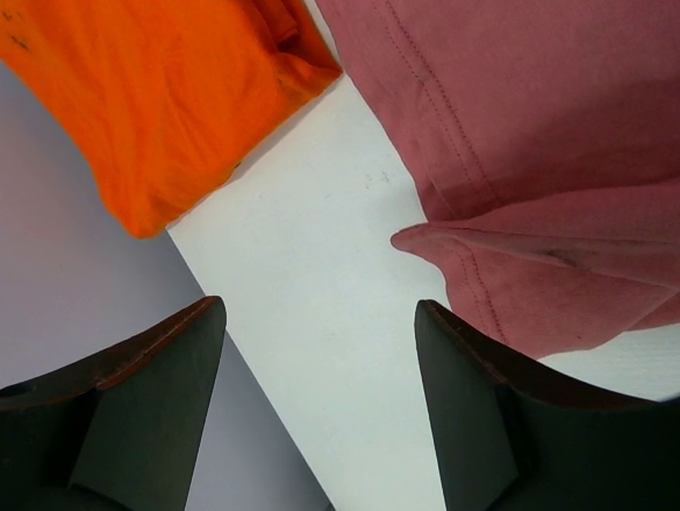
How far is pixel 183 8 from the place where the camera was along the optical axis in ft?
0.725

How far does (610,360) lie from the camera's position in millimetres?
190

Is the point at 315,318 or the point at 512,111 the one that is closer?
the point at 512,111

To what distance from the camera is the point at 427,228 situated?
0.188 m

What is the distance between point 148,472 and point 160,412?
0.012 m

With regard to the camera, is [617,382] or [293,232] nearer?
[617,382]

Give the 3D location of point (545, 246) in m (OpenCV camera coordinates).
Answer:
(0.071, -0.003, 0.156)

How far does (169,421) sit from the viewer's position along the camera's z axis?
0.337ft

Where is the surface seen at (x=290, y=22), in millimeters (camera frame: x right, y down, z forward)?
(-21, -99, 193)

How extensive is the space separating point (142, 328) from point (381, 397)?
235mm

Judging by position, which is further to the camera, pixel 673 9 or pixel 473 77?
pixel 473 77

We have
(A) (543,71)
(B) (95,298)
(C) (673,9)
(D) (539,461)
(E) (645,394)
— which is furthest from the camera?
(B) (95,298)

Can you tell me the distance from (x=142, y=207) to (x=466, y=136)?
24.1cm

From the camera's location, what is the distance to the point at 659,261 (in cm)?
13.7

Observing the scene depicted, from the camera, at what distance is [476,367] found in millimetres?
89

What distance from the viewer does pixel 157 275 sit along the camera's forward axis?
0.427 m

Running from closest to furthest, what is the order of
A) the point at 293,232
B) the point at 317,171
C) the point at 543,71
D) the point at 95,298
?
the point at 543,71 < the point at 317,171 < the point at 293,232 < the point at 95,298

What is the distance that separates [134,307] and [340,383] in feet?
0.677

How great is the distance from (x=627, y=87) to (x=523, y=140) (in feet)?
0.116

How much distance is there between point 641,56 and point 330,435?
0.340 metres

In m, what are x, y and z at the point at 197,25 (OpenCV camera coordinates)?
(-0.068, -0.110, 0.215)

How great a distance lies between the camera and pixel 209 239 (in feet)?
1.151

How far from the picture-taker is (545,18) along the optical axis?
144 millimetres
